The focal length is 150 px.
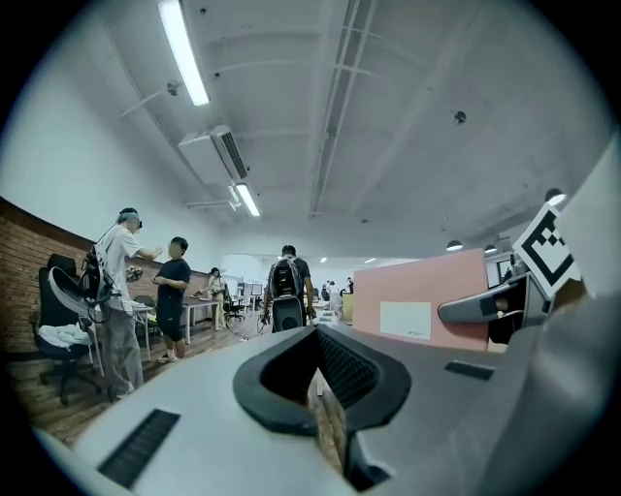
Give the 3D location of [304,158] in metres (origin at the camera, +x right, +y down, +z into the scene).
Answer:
(-0.145, -1.698, 2.418)

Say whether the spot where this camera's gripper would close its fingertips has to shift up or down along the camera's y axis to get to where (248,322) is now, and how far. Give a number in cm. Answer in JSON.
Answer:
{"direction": "down", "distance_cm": 207.2}

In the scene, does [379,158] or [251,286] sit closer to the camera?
[379,158]

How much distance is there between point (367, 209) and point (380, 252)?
1397 millimetres

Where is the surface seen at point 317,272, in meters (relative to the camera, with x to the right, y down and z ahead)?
(0.231, 0.890, 5.941)

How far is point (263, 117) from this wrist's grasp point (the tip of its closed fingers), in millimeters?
2569

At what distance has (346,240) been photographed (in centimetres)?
437.6

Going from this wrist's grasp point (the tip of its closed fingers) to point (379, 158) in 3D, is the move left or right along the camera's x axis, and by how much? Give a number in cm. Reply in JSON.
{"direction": "right", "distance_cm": 127.8}

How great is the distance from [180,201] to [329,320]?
3.578 meters

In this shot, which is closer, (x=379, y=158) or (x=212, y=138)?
(x=212, y=138)

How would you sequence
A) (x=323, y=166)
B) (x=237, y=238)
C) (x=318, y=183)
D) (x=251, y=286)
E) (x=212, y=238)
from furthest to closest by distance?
(x=251, y=286)
(x=237, y=238)
(x=212, y=238)
(x=318, y=183)
(x=323, y=166)

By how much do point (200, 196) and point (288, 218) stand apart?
2.472 meters

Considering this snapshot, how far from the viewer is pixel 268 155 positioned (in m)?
2.293

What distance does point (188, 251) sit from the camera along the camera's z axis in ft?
9.122

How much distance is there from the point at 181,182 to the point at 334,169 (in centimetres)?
319.3

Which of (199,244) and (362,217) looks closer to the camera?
(199,244)

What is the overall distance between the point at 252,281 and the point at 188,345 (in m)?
3.694

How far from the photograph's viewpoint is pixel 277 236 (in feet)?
14.070

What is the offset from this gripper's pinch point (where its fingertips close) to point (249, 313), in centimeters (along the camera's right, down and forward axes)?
(-244.4, 239.8, 513.8)

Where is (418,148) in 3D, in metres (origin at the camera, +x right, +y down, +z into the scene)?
(1.944, -1.876, 2.005)

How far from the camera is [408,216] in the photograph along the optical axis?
438.6 cm

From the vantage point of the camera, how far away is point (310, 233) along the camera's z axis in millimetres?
4353

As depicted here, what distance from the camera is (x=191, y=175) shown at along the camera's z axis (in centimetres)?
220.7

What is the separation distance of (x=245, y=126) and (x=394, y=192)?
3489 mm

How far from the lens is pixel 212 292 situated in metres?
3.214

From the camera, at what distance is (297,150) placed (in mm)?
2243

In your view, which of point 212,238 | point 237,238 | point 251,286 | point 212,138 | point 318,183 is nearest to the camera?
point 212,138
